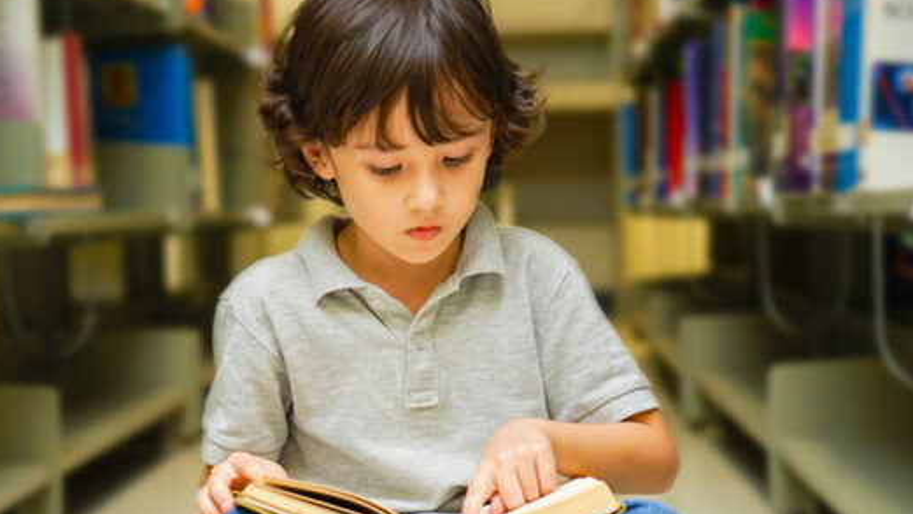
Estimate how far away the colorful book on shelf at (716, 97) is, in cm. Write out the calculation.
Endpoints: (718, 17), (713, 200)
True size ≈ 35.8 cm
Size in the image = √((718 - 713)² + (200 - 17)²) = 183 px
Focal length ≈ 1170 px
Distance from the camera = focal length · true size / size in the image = 1170 · 35.8 / 183 = 228.9 cm
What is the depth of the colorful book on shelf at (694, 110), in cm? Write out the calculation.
Endpoints: (693, 39), (692, 200)
True size ≈ 35.4 cm
Size in the image = √((693 - 692)² + (200 - 39)²) = 161 px
Distance from the camera = focal length · true size / size in the image = 1170 · 35.4 / 161 = 257.3 cm
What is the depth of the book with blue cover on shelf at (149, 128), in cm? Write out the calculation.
Endpoints: (140, 46), (147, 212)
True size ≈ 33.8 cm
Size in the image = √((147 - 140)² + (212 - 46)²) = 166 px
Distance from the camera = focal length · true size / size in the image = 1170 · 33.8 / 166 = 238.2 cm
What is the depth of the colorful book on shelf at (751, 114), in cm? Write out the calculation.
Endpoints: (751, 1), (747, 196)
True size ≈ 33.8 cm
Size in the image = √((751 - 747)² + (196 - 1)²) = 195 px
Distance from the camera = focal length · true size / size in the image = 1170 · 33.8 / 195 = 202.8 cm
